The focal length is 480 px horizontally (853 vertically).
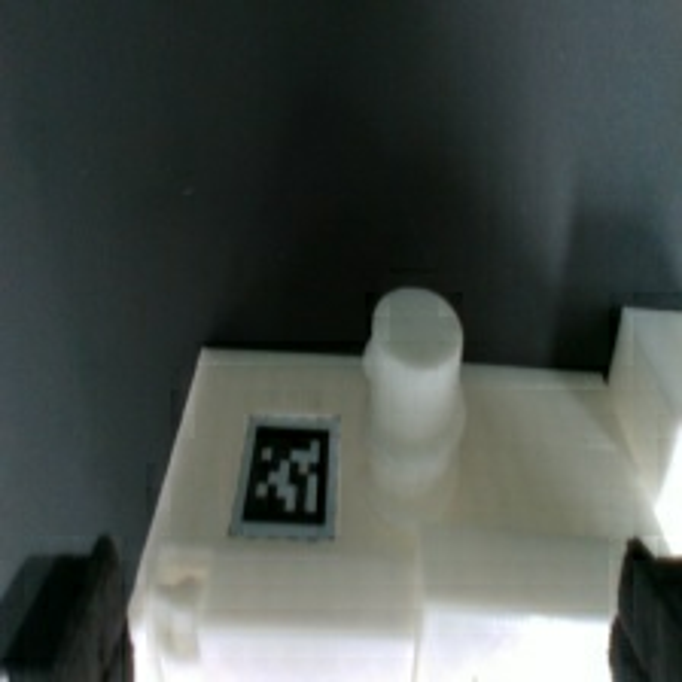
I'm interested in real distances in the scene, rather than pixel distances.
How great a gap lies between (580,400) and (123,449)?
14.5 centimetres

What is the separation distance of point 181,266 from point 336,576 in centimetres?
7.2

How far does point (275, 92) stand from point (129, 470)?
9.3cm

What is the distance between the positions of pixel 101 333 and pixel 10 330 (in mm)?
29

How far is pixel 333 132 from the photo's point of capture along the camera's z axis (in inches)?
4.98

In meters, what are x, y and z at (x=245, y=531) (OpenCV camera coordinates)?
(-0.023, 0.025, 0.111)

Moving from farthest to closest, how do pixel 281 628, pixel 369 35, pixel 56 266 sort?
pixel 56 266 → pixel 369 35 → pixel 281 628

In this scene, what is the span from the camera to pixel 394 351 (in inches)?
4.03

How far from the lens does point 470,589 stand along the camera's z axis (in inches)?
3.75

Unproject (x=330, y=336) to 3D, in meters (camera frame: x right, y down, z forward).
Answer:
(-0.005, 0.000, 0.146)

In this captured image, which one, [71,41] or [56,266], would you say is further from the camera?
[56,266]

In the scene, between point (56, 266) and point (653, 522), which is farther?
point (56, 266)

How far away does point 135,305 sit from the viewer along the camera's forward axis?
14.6 centimetres

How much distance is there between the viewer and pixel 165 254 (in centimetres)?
14.0

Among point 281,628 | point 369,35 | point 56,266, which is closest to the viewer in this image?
point 281,628

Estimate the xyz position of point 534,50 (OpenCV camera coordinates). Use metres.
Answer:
(0.046, -0.039, 0.119)

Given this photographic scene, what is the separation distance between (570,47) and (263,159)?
0.260ft

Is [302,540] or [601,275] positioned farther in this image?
[601,275]

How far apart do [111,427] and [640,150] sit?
0.164 m

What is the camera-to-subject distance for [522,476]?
0.123 meters

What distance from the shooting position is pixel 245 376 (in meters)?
0.141

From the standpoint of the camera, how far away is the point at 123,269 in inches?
5.58

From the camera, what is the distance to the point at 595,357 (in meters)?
0.144
